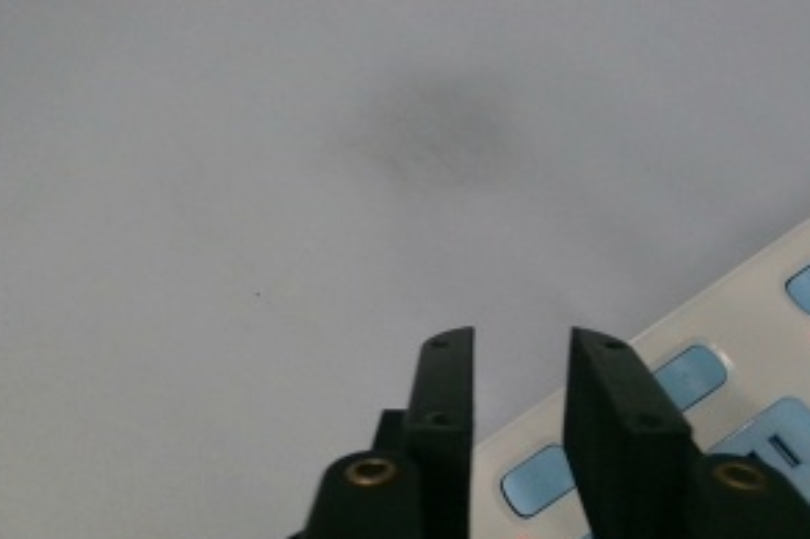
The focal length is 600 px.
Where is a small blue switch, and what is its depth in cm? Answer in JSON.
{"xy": [537, 482], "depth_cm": 13.9}
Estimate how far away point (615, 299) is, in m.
0.180
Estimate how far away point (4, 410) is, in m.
0.209
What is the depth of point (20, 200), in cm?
24.2
